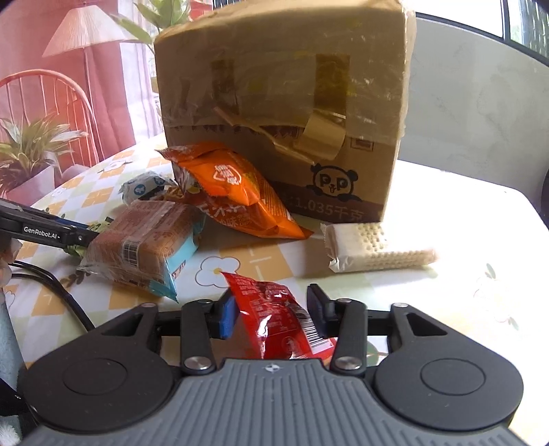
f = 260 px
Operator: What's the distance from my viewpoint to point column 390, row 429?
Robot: 3.4 centimeters
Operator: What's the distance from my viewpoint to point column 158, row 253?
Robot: 18.0 centimeters
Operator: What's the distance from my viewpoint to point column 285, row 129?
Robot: 22.6 centimeters
